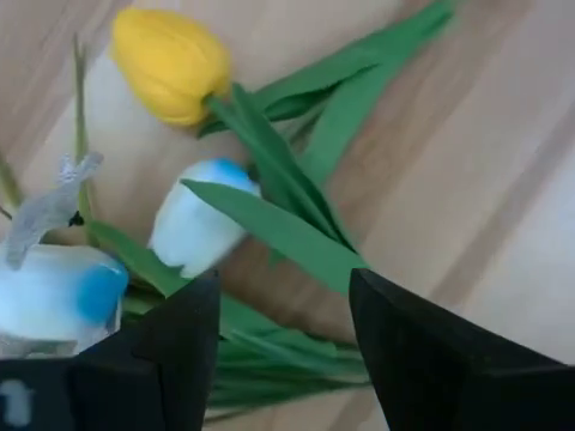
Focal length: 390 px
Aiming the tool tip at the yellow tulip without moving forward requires 0.038 m to the left and 0.063 m up.
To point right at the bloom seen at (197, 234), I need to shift 0.029 m to the left and 0.007 m up.
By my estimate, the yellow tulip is 0.128 m from the camera.
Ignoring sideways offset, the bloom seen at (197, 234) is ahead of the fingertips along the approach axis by 0.023 m.
